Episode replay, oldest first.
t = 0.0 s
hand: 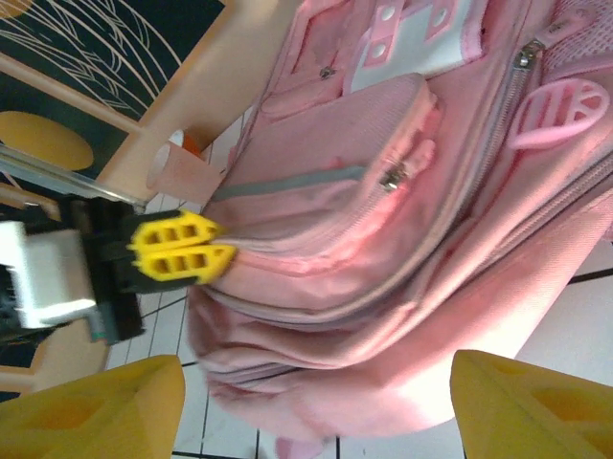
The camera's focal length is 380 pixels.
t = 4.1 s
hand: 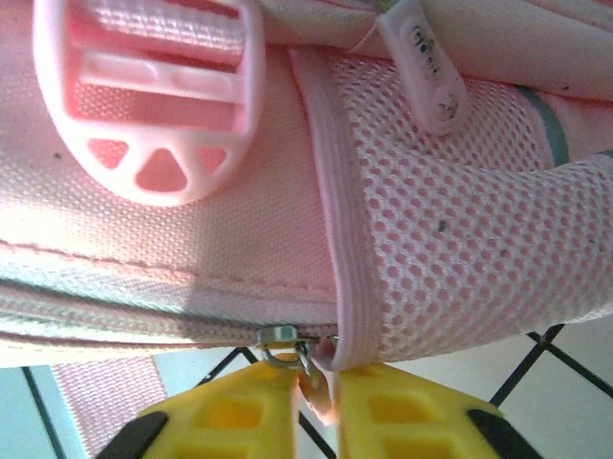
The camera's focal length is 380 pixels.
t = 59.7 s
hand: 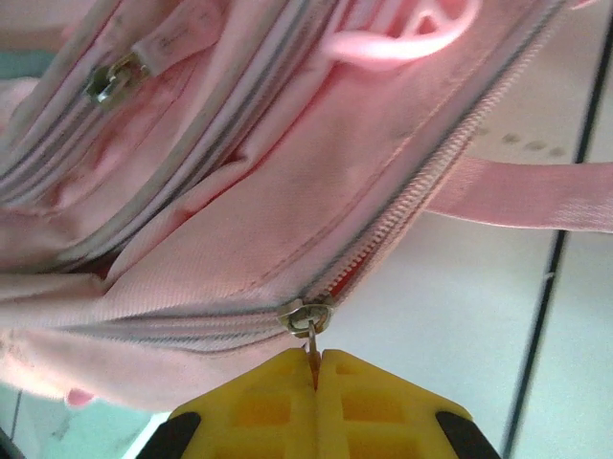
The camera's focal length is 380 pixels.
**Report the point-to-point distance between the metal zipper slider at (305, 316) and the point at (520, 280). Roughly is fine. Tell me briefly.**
roughly 10 centimetres

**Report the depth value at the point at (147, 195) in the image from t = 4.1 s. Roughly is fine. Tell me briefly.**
Maybe 6 centimetres.

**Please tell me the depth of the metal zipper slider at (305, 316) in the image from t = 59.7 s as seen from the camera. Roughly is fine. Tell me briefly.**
Approximately 9 centimetres.

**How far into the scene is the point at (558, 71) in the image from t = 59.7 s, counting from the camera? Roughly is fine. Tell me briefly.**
It's roughly 15 centimetres from the lens.

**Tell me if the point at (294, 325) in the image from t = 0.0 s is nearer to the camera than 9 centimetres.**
no

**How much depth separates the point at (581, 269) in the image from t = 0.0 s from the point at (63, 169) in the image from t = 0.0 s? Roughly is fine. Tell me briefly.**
About 64 centimetres.

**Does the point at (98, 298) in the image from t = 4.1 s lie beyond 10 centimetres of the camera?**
no

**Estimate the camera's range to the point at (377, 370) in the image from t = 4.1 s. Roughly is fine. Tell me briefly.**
8 centimetres from the camera.

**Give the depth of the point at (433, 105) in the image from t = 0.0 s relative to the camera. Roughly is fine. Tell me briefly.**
It's roughly 22 centimetres from the lens.

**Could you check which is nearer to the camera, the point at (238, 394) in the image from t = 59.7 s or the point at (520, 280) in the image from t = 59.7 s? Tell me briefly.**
The point at (238, 394) in the image from t = 59.7 s is closest.

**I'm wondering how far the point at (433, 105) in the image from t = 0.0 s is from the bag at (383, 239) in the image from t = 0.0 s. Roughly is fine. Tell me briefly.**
Around 9 centimetres.

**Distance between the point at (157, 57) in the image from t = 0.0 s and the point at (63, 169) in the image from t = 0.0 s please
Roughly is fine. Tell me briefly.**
I'd say 43 centimetres.

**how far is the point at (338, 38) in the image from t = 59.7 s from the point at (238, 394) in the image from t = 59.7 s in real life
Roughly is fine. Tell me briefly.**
Approximately 8 centimetres.

